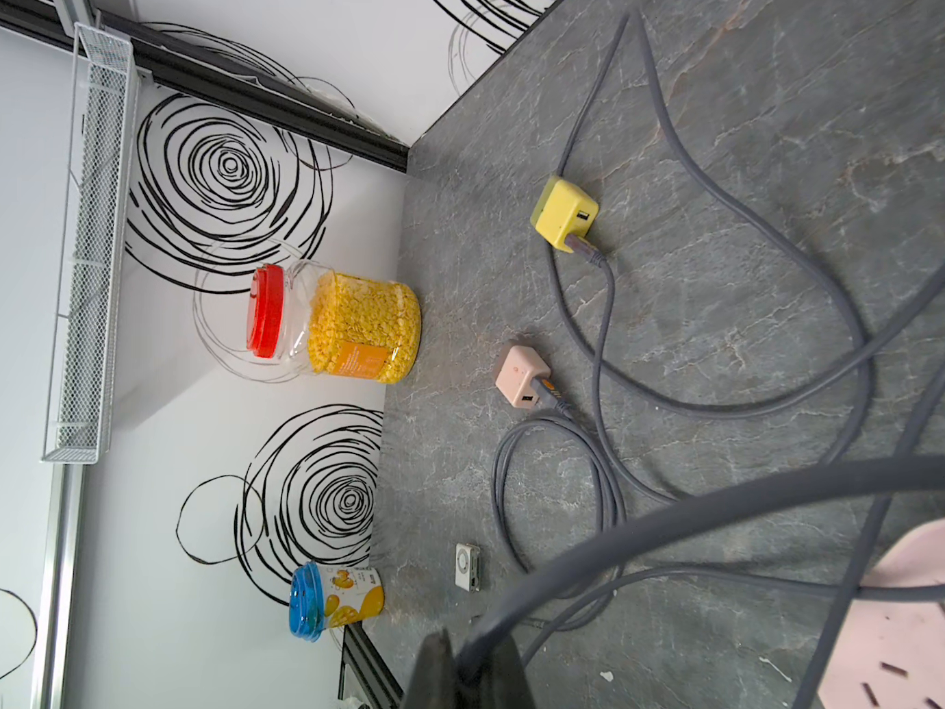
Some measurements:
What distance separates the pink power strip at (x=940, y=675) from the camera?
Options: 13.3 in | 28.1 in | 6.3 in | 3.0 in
6.3 in
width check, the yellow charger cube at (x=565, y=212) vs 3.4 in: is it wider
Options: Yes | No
No
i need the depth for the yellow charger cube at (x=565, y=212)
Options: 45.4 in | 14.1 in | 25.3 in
14.1 in
